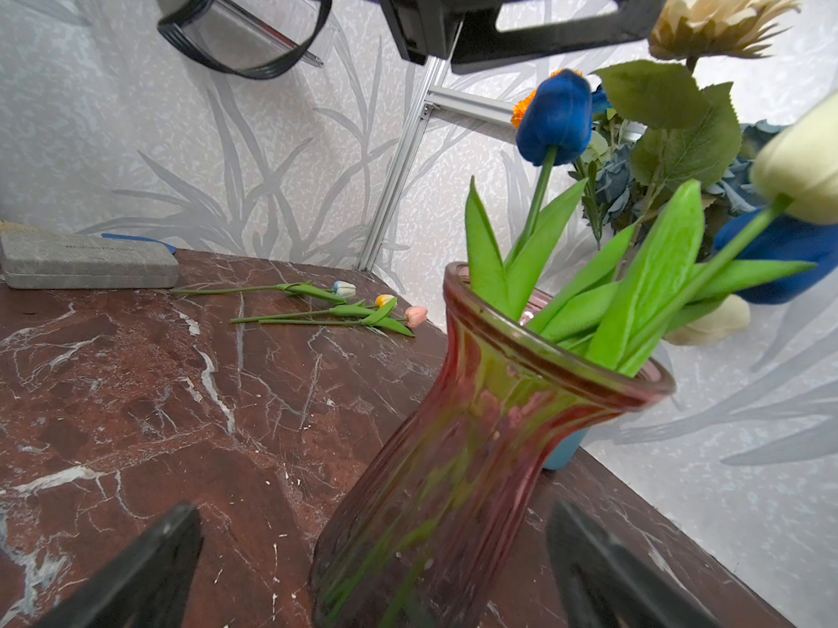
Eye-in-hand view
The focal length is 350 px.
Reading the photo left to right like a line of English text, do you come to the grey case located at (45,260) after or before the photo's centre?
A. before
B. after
A.
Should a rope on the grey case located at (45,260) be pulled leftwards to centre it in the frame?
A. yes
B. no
B.
